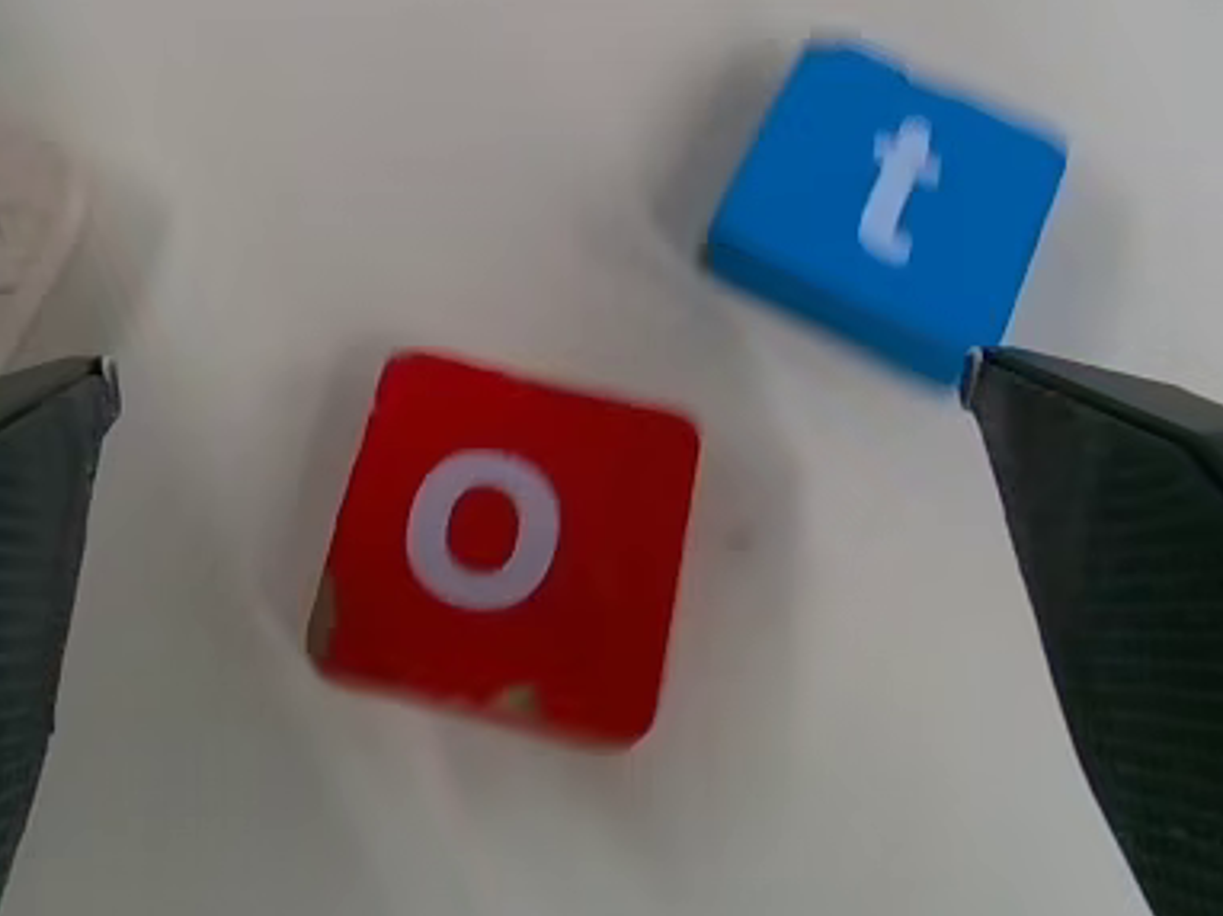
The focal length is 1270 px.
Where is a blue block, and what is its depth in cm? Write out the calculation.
Position in the image: (882, 212)
Opposite edges: (755, 141), (1025, 274)
Size in pixels = sqrt((1025 - 755)^2 + (274 - 141)^2) = 301 px
Actual size: about 3.2 cm
Depth = focal length * actual size / size in pixels = 1270 * 3.2 / 301 = 13.5 cm
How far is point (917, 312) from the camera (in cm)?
13.2
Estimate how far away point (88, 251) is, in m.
0.140
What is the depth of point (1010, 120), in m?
0.142
